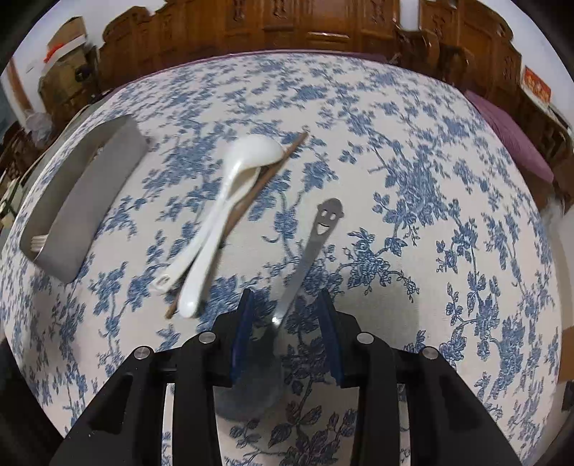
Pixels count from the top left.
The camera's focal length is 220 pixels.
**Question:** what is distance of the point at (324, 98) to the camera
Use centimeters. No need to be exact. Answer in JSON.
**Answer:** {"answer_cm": 25}

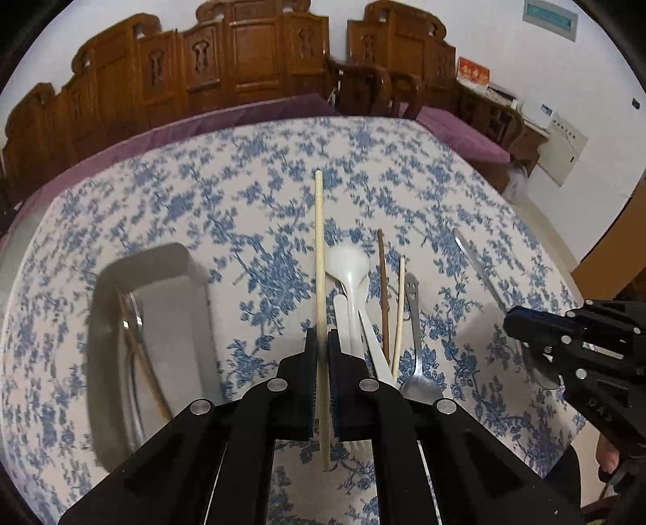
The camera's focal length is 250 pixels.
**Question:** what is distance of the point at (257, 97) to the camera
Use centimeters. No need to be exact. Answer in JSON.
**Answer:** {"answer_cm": 90}

